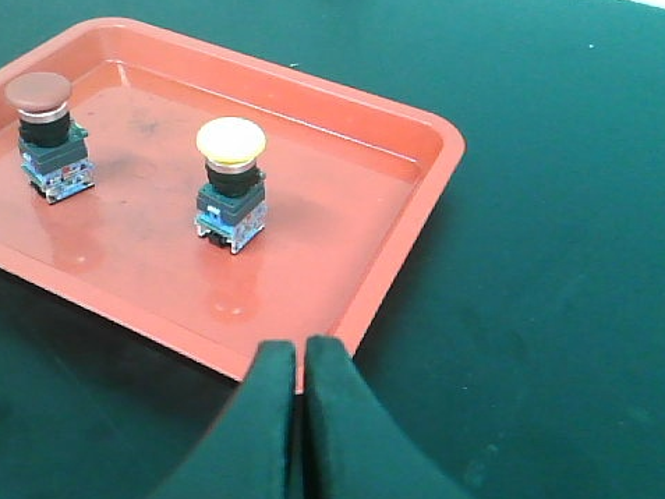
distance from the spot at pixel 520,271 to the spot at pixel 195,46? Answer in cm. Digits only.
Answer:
30.0
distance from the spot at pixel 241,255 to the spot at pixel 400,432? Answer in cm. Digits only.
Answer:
33.9
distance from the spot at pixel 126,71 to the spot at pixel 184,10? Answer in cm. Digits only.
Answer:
12.8
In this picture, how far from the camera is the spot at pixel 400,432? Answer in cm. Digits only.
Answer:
9.1
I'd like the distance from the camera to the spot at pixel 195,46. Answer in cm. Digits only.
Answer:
54.0
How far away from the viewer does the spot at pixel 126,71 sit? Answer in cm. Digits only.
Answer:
55.9
